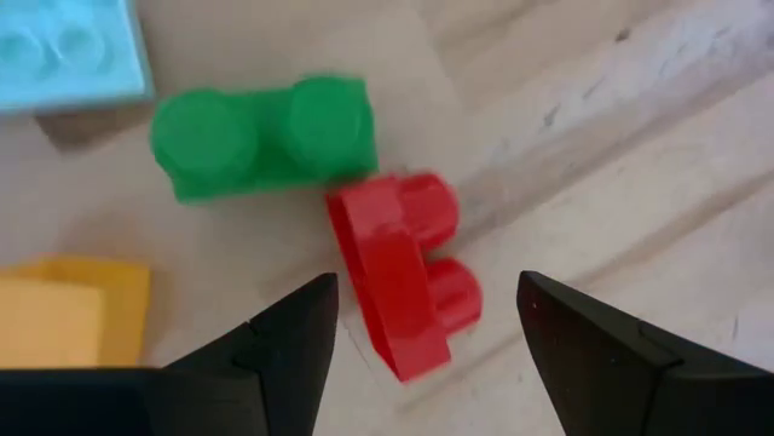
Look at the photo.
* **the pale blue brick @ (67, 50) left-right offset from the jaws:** 10.4 centimeters left
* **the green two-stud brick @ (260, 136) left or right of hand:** left
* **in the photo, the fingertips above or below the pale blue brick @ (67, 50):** below
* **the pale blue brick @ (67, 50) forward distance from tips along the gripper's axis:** 2.6 centimeters
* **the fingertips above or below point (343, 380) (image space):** above
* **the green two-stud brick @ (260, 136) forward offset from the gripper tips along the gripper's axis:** 1.2 centimeters
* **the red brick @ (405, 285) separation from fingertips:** 1.0 centimeters
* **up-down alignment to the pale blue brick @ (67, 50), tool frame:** 6.3 centimeters up
